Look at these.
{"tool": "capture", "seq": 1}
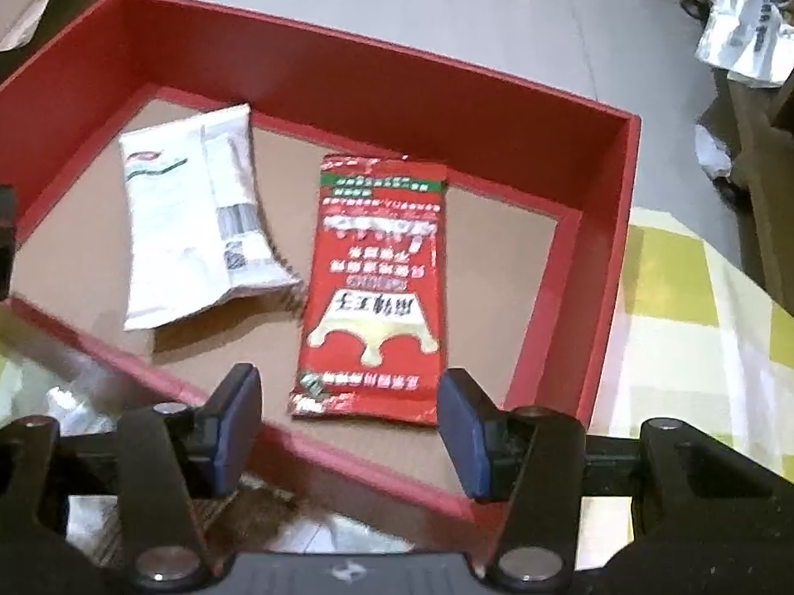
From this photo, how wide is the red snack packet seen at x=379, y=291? around 5.8 centimeters
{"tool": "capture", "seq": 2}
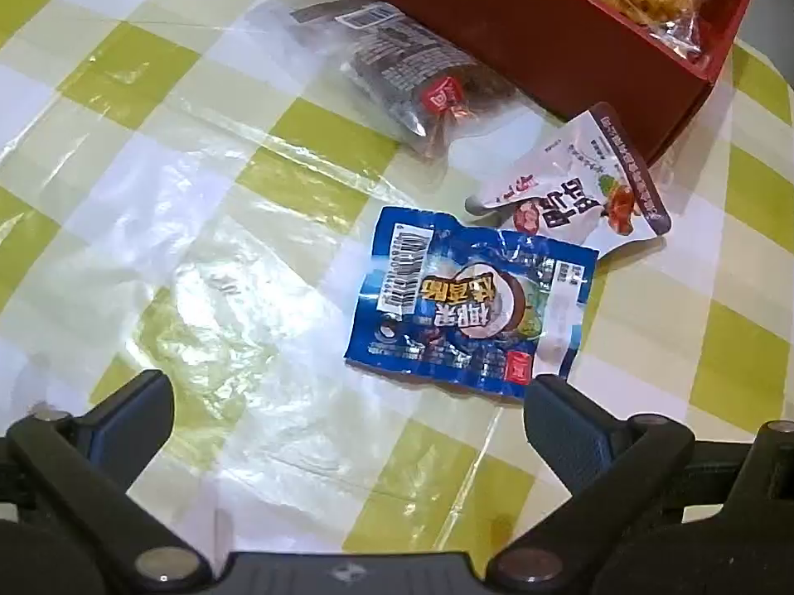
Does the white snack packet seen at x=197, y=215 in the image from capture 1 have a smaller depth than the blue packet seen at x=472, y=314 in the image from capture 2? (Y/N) N
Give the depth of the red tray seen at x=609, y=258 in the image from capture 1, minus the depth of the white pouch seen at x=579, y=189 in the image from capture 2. -5.8 centimeters
